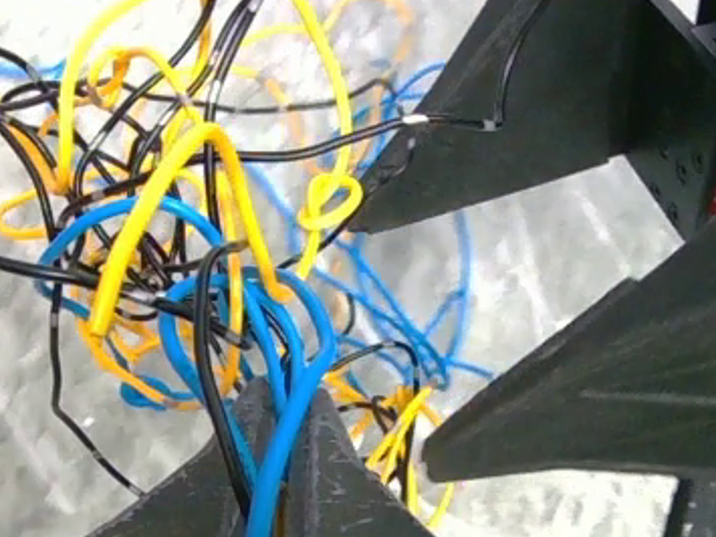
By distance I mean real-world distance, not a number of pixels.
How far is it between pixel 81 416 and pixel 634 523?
0.683 feet

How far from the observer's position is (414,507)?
0.271 meters

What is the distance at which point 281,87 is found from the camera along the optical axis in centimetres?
29.0

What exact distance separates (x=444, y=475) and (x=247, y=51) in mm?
165

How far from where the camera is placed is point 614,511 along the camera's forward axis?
31.8 cm

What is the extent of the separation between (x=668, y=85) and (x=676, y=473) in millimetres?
90

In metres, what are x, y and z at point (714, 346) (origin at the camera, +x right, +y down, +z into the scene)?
(0.065, 0.014, 0.160)

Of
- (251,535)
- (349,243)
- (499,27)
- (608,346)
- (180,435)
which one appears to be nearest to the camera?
(251,535)

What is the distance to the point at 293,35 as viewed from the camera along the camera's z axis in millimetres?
299

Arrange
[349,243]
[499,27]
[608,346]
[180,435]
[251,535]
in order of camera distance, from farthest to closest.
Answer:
[349,243] → [180,435] → [499,27] → [608,346] → [251,535]

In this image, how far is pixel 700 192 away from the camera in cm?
20.3

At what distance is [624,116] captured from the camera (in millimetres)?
231

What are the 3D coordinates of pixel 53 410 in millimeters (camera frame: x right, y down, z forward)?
(-78, 37, 220)

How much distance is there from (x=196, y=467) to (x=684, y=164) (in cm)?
15.2

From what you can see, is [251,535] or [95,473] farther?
[95,473]

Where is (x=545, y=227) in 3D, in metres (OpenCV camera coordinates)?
(0.072, -0.016, 0.341)

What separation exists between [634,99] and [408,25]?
0.126 metres

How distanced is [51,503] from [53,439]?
0.63 inches

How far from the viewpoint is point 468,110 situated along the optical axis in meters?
0.217

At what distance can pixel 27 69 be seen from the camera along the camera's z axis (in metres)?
0.234

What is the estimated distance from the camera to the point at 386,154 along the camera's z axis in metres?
0.225

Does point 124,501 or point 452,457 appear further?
point 124,501

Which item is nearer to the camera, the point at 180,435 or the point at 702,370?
the point at 702,370
